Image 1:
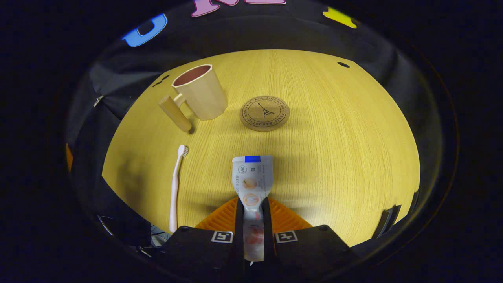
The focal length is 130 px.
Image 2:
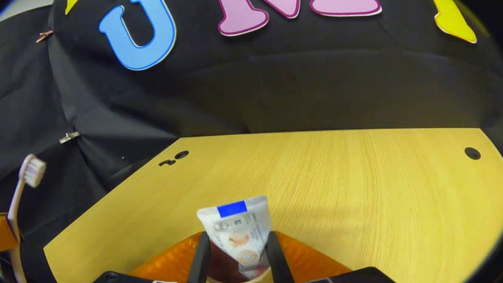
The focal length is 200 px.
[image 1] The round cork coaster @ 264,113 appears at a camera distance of 22.9 centimeters.
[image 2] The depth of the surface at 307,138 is 49.4 centimeters.
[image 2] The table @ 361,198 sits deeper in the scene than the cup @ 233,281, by 14.3 centimeters.
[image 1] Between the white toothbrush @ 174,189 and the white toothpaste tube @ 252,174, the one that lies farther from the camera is the white toothbrush.
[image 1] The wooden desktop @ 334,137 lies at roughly 18.0 centimeters from the camera.
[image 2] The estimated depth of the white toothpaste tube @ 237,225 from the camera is 11.9 centimeters.
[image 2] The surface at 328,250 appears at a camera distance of 20.3 centimeters.
